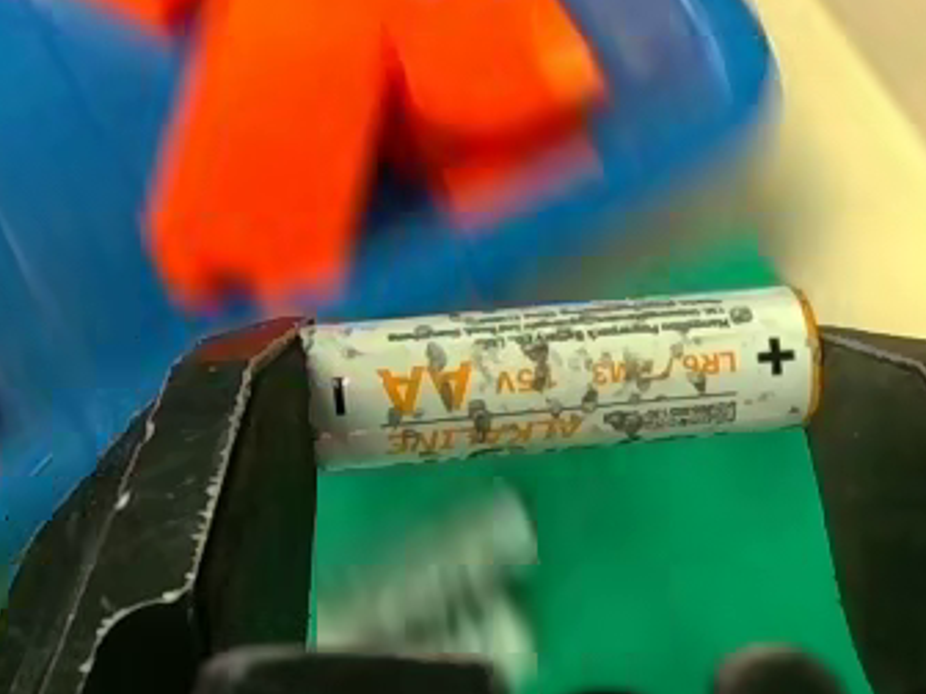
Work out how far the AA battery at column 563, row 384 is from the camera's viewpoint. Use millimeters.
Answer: 97 millimeters.
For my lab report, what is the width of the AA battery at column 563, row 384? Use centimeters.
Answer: 1.3 centimeters.
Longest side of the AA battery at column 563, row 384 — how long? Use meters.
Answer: 0.047 meters.
